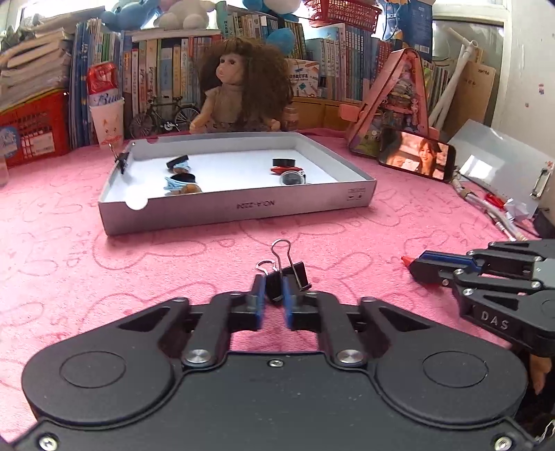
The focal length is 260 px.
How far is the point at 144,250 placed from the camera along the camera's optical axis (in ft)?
0.65

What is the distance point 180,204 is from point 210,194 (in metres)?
0.03

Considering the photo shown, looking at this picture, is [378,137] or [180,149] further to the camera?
[378,137]

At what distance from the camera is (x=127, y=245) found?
20.2 cm

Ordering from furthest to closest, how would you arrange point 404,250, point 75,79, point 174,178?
point 75,79, point 174,178, point 404,250

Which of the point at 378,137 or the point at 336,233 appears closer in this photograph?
the point at 336,233

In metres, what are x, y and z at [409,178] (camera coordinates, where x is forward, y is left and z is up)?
(0.430, -0.247, 0.075)

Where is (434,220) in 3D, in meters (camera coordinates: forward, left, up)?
(0.300, -0.212, -0.002)

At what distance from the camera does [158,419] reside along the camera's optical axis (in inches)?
1.42

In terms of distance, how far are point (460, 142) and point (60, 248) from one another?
2.783ft

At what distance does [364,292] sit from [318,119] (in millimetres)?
545

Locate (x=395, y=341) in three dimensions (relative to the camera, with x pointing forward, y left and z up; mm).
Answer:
(62, -34, -35)

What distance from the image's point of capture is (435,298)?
0.18 metres

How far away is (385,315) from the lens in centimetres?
8.6

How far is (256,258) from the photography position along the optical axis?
0.684 feet

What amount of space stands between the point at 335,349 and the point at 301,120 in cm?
62.3

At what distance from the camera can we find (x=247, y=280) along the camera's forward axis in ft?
0.61

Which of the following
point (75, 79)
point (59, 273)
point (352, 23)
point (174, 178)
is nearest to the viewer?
point (59, 273)

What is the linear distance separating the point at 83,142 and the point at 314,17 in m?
0.70

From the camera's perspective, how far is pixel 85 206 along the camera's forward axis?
0.25m

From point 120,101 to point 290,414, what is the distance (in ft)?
1.82

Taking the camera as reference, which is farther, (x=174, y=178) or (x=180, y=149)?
(x=180, y=149)

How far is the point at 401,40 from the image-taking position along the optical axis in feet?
1.94
